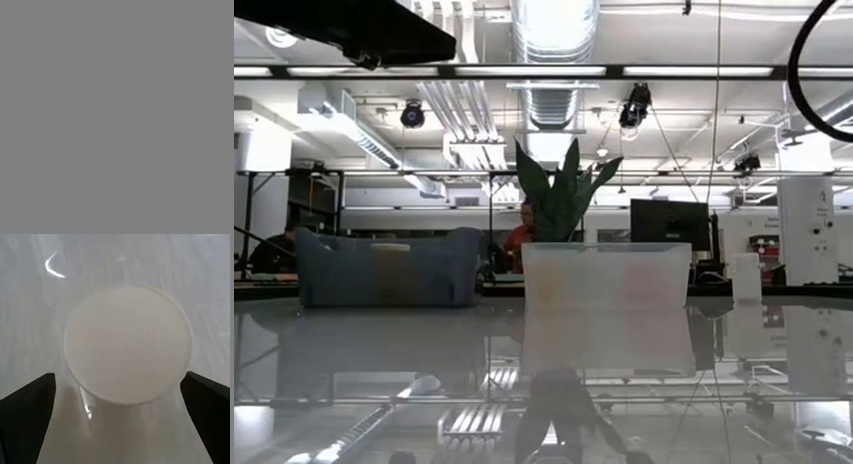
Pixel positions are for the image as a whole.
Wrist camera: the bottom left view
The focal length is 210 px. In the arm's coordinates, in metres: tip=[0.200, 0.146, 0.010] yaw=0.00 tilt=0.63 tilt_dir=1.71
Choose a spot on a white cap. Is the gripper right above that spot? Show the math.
White cap: pixel (129, 344)
Spot straight below the gripper: (123, 383)
Gap right in the picture ≈ 0.003 m
Gap up in the picture ≈ 0.010 m
Picture right, in the arm's axes = (cos(yaw), sin(yaw)) = (cos(0.00), sin(0.00)) = (1.000, 0.000)
Picture up, in the arm's axes = (-sin(yaw), cos(yaw)) = (0.000, 1.000)
Move = gap right × picture right + gap up × picture up = 0.003 × (1.000, 0.000) + 0.010 × (0.000, 1.000) = (0.003, 0.010) m
Goal = tip + move = (0.200, 0.146) + (0.003, 0.010) = (0.203, 0.156) m
Distance to move = √(0.003² + 0.010²) = 0.010 m
Lined up (within 0.02 m)? 0.010 < 0.02, so yes
